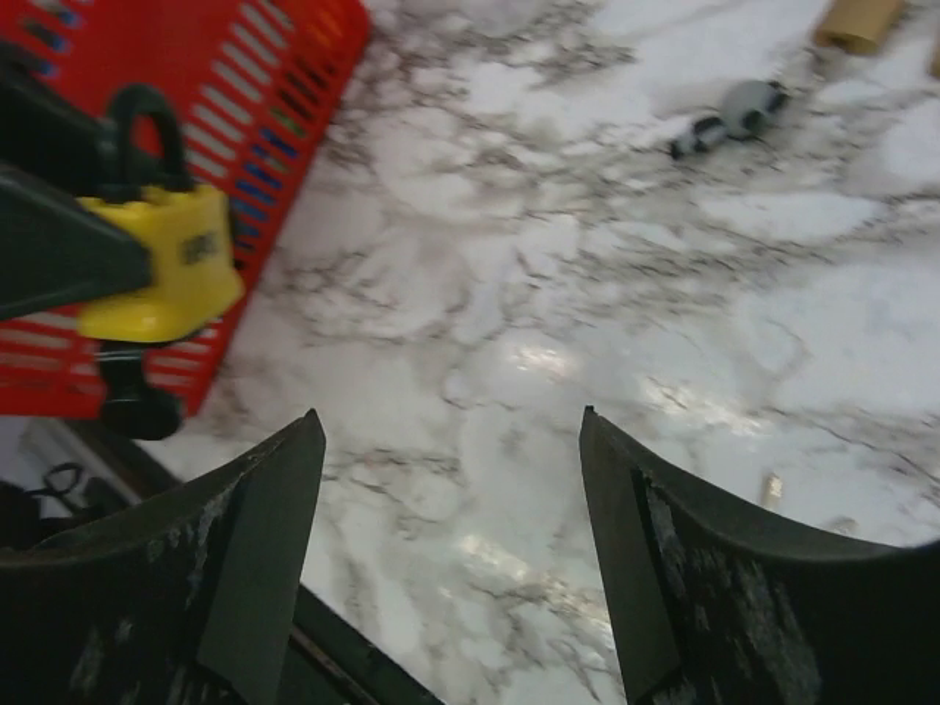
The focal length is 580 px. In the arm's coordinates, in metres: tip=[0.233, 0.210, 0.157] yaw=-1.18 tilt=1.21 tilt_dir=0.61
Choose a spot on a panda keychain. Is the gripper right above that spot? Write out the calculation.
Panda keychain: pixel (752, 106)
Where the gripper would land: (626, 473)
Gap right in the image ≈ 0.081 m
Gap up in the image ≈ 0.165 m
Image right, in the arm's axes = (cos(yaw), sin(yaw)) = (cos(-1.18), sin(-1.18)) = (0.381, -0.925)
Image up, in the arm's axes = (-sin(yaw), cos(yaw)) = (0.925, 0.381)
Move = gap right · image right + gap up · image up = 0.081 · (0.381, -0.925) + 0.165 · (0.925, 0.381) = (0.183, -0.012) m
Goal = tip + move = (0.233, 0.210) + (0.183, -0.012) = (0.416, 0.198) m
Length of the move = √(0.183² + (-0.012)²) = 0.183 m
Lined up (within 0.02 m)? 0.183 ≥ 0.02, so no
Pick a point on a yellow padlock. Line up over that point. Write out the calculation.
Yellow padlock: pixel (184, 234)
Where the gripper would land: (626, 473)
Gap right in the image ≈ -0.055 m
Gap up in the image ≈ 0.052 m
Image right, in the arm's axes = (cos(yaw), sin(yaw)) = (cos(-1.18), sin(-1.18)) = (0.381, -0.925)
Image up, in the arm's axes = (-sin(yaw), cos(yaw)) = (0.925, 0.381)
Move = gap right · image right + gap up · image up = -0.055 · (0.381, -0.925) + 0.052 · (0.925, 0.381) = (0.027, 0.071) m
Goal = tip + move = (0.233, 0.210) + (0.027, 0.071) = (0.260, 0.281) m
Length of the move = √(0.027² + 0.071²) = 0.076 m
Already lined up (within 0.02 m)? 0.076 ≥ 0.02, so no
